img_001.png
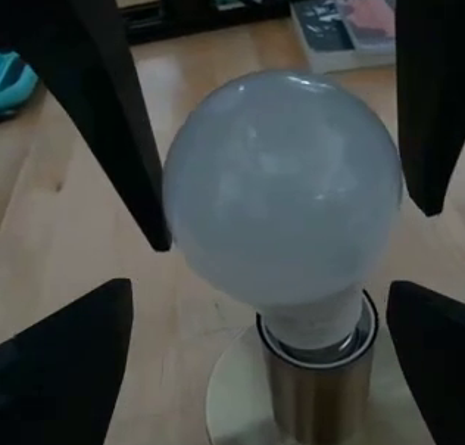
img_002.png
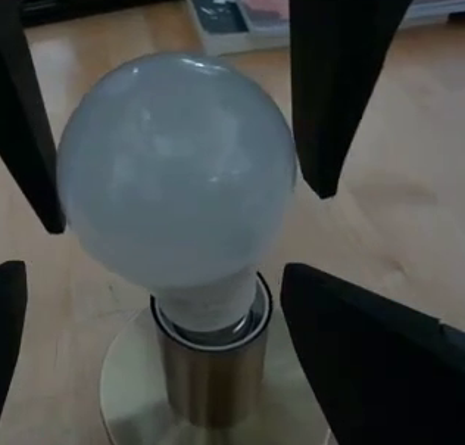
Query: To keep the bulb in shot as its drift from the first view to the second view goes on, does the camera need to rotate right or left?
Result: left
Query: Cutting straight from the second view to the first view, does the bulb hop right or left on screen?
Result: right
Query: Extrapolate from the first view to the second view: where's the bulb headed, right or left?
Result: left
